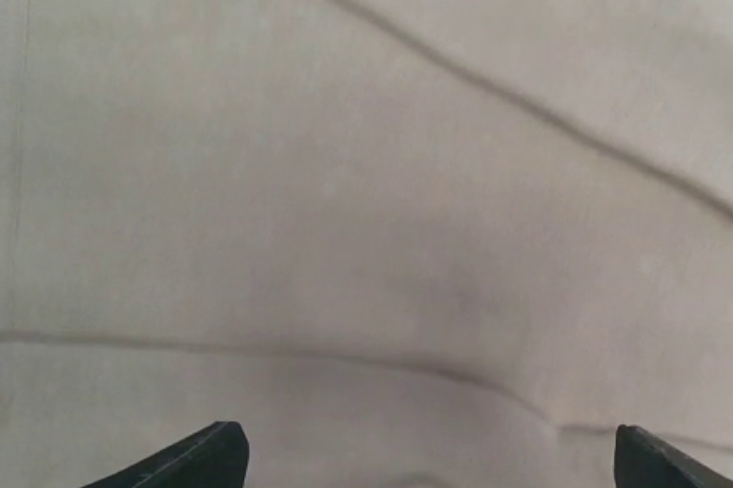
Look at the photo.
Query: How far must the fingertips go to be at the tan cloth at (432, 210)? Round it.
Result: About 3 inches
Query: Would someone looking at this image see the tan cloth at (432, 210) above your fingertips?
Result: Yes
